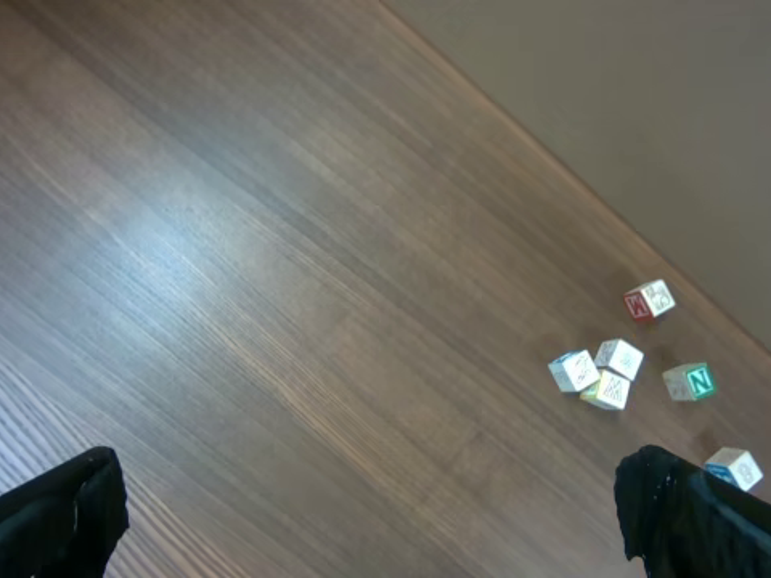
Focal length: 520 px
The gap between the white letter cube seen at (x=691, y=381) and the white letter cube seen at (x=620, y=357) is 4.8 cm.
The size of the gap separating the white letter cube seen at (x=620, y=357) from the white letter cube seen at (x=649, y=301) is 4.0 cm.
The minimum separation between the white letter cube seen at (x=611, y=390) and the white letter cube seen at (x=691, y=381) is 6.6 cm.
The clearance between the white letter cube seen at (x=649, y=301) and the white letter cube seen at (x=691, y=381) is 5.5 cm.
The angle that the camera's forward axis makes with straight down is 18 deg.
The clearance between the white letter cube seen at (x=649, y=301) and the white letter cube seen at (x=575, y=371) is 8.4 cm.
